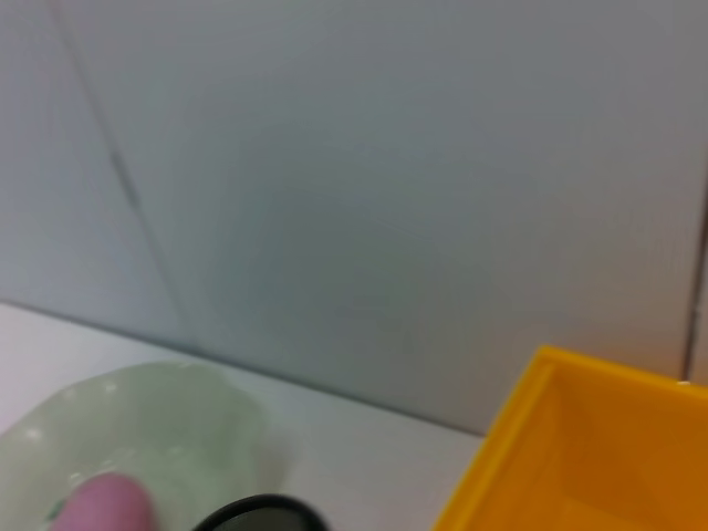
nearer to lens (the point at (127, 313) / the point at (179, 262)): The point at (179, 262).
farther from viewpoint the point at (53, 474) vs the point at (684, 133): The point at (53, 474).
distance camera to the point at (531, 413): 36 centimetres.
